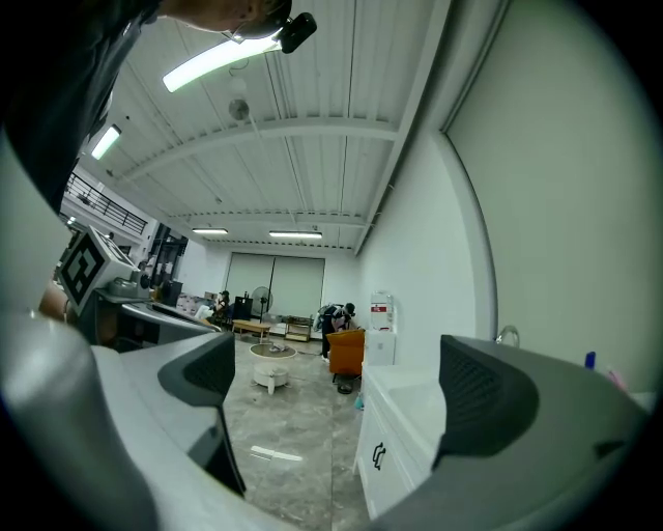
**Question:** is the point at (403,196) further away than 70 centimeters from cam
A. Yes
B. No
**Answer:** A.

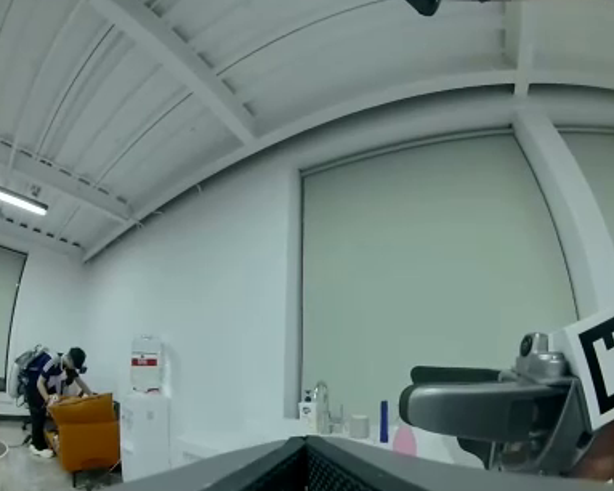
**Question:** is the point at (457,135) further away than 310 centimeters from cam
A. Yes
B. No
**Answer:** B.

